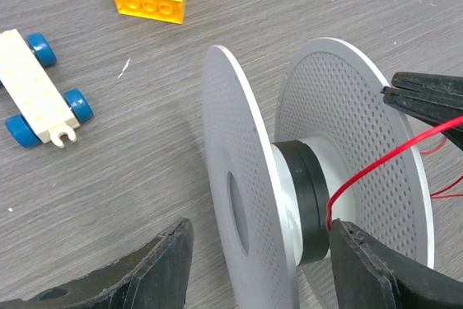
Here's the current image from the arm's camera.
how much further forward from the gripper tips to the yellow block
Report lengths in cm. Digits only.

27.4

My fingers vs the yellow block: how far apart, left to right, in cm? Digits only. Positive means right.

-11.0

